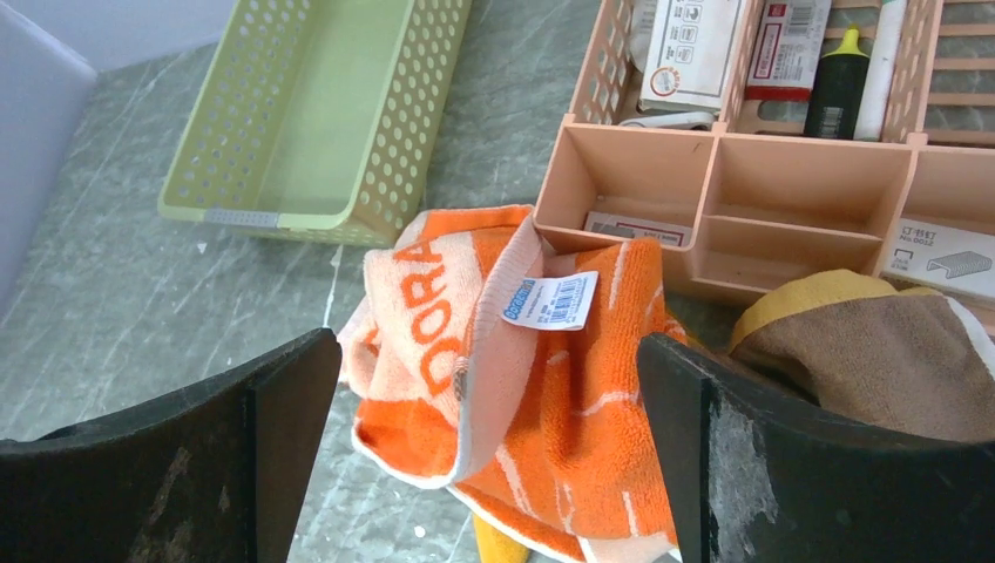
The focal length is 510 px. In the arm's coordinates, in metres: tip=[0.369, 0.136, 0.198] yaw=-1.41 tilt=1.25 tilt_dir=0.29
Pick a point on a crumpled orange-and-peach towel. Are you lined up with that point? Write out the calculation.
Crumpled orange-and-peach towel: pixel (516, 387)
Spot straight below the gripper: (565, 383)
Gap right in the picture ≈ -0.020 m
Gap up in the picture ≈ -0.002 m
Picture right, in the arm's axes = (cos(yaw), sin(yaw)) = (cos(-1.41), sin(-1.41)) = (0.160, -0.987)
Picture up, in the arm's axes = (-sin(yaw), cos(yaw)) = (0.987, 0.160)
Move = gap right × picture right + gap up × picture up = -0.020 × (0.160, -0.987) + (-0.002) × (0.987, 0.160) = (-0.005, 0.019) m
Goal = tip + move = (0.369, 0.136) + (-0.005, 0.019) = (0.364, 0.155) m
Length of the move = √((-0.005)² + 0.019²) = 0.01965 m
Lined up (within 0.02 m)? 0.01965 < 0.02, so yes
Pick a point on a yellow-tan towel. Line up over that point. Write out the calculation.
Yellow-tan towel: pixel (868, 352)
Spot straight below the gripper: (565, 383)
Gap right in the picture ≈ 0.122 m
Gap up in the picture ≈ 0.012 m
Picture right, in the arm's axes = (cos(yaw), sin(yaw)) = (cos(-1.41), sin(-1.41)) = (0.160, -0.987)
Picture up, in the arm's axes = (-sin(yaw), cos(yaw)) = (0.987, 0.160)
Move = gap right × picture right + gap up × picture up = 0.122 × (0.160, -0.987) + 0.012 × (0.987, 0.160) = (0.031, -0.118) m
Goal = tip + move = (0.369, 0.136) + (0.031, -0.118) = (0.400, 0.018) m
Length of the move = √(0.031² + (-0.118)²) = 0.122 m
Lined up before moving (within 0.02 m)? 0.122 ≥ 0.02, so no
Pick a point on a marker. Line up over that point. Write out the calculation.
Marker: pixel (839, 82)
Spot straight below the gripper: (565, 383)
Gap right in the picture ≈ 0.153 m
Gap up in the picture ≈ 0.183 m
Picture right, in the arm's axes = (cos(yaw), sin(yaw)) = (cos(-1.41), sin(-1.41)) = (0.160, -0.987)
Picture up, in the arm's axes = (-sin(yaw), cos(yaw)) = (0.987, 0.160)
Move = gap right × picture right + gap up × picture up = 0.153 × (0.160, -0.987) + 0.183 × (0.987, 0.160) = (0.205, -0.122) m
Goal = tip + move = (0.369, 0.136) + (0.205, -0.122) = (0.574, 0.014) m
Length of the move = √(0.205² + (-0.122)²) = 0.239 m
Lined up before moving (within 0.02 m)? 0.239 ≥ 0.02, so no
